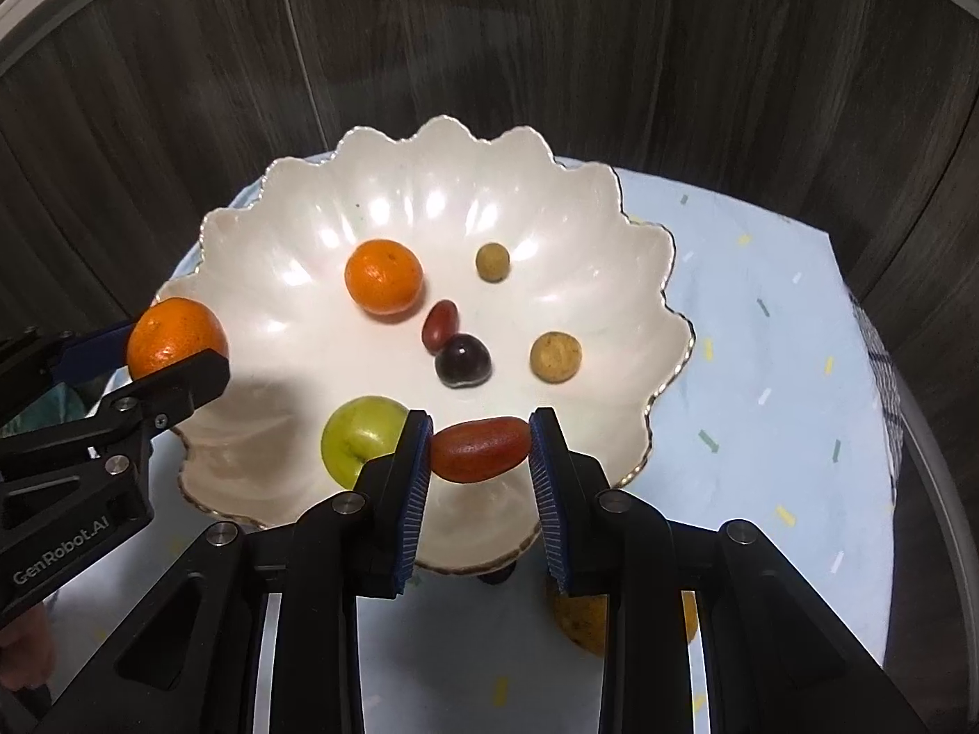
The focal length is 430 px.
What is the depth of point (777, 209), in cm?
37.1
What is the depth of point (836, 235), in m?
0.30
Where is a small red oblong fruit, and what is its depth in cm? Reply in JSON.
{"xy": [475, 450], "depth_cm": 10.8}
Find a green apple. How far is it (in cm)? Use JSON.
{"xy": [363, 431], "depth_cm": 16.9}
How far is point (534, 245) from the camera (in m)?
0.28
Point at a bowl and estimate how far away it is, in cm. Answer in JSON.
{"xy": [591, 271], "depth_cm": 24.6}
